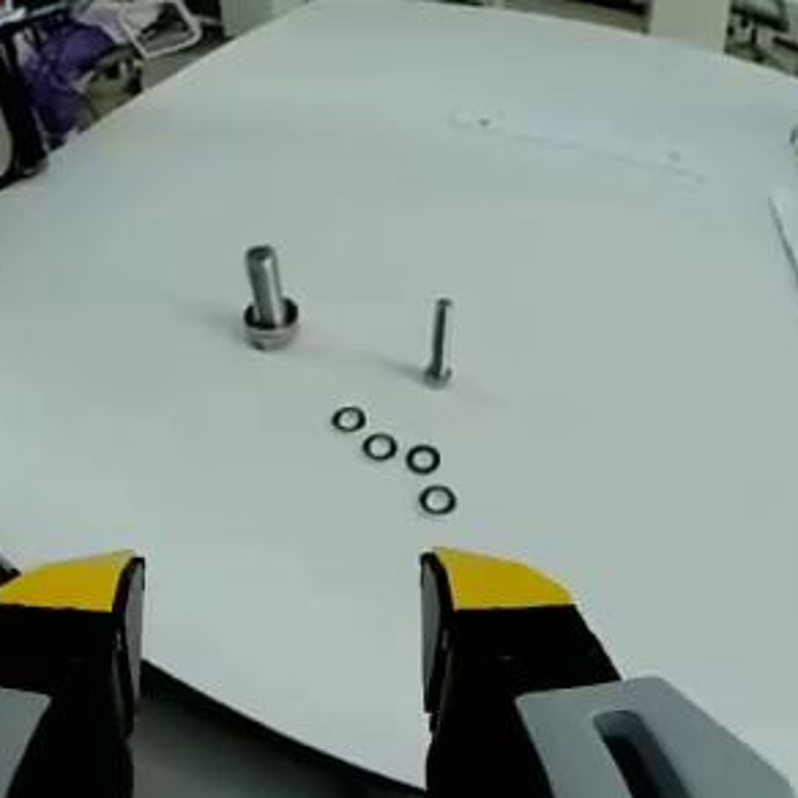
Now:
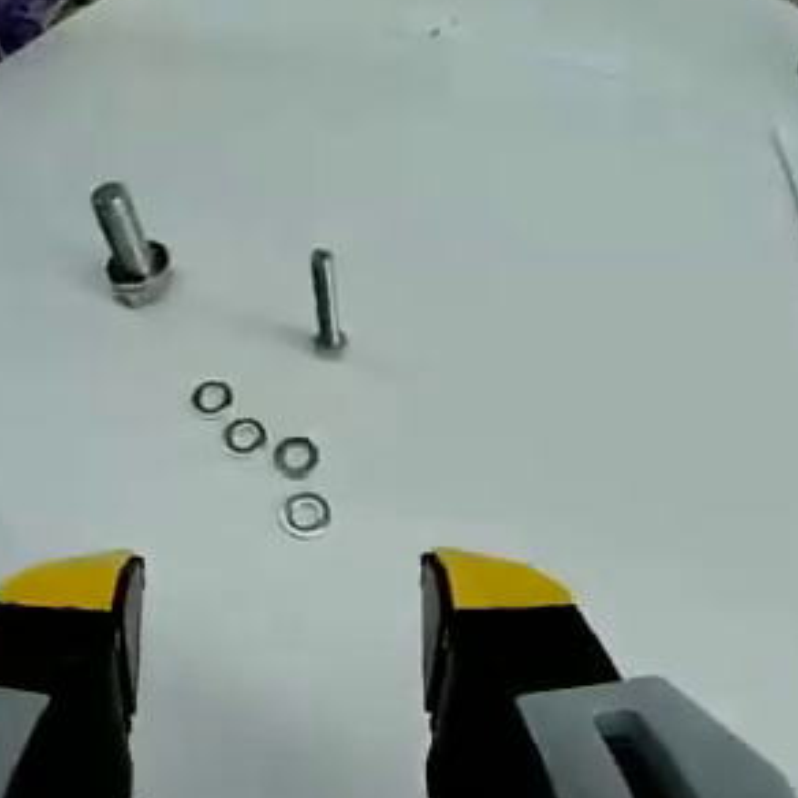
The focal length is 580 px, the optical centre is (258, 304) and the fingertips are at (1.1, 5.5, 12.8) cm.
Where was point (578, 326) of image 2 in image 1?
[624, 359]
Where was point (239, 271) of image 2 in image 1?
[354, 322]
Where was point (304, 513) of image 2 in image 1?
[436, 501]
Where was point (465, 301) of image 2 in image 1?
[540, 343]
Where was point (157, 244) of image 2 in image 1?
[288, 300]
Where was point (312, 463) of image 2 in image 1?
[436, 463]
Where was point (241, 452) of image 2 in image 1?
[378, 459]
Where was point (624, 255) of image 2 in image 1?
[653, 304]
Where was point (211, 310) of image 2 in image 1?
[334, 352]
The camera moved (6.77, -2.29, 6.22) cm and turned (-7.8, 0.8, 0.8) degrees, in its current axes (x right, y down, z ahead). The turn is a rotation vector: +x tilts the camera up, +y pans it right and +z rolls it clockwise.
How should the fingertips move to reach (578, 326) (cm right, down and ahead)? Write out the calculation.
Same point in image 1: (624, 359)
Lens distortion: too large to triangulate
Depth by eye ≈ 25.6 cm
Right of the camera ≈ 15.8 cm
Down from the camera ≈ 1.1 cm
From the fingertips = (right, down, depth) - fingertips = (15.8, 1.1, 25.6) - (1.1, 5.5, 12.8) = (14.7, -4.4, 12.8) cm
Between the fingers? no
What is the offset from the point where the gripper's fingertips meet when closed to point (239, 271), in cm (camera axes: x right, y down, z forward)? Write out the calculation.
Same point in image 1: (354, 322)
Lens distortion: small
Without the rotation = (354, 322) rotated by (7.8, -0.8, -0.8) degrees = (346, 242)
Disparity in x = 346 - 239 = 107 px
Pixels from centre = 346 - 258 = 88 px
Depth = (focal length * move right - pixels from centre * move ahead) / disparity = (580 * 6.77 - 88 * 6.22) / 107 = (3926.6 - 547.36) / 107 = 3379.24 / 107 = 31.6 cm
Right of the camera = (x - centre x) * depth / focal length = (239 - 258) * 31.6 / 580 = -1.0 cm
Down from the camera = (y - centre y) * depth / focal length = (271 - 304) * 31.6 / 580 = -1.8 cm
From the fingertips = (right, down, depth) - fingertips = (-1.0, -1.8, 31.6) - (1.1, 5.5, 12.8) = (-2.1, -7.3, 18.8) cm
Between the fingers? no
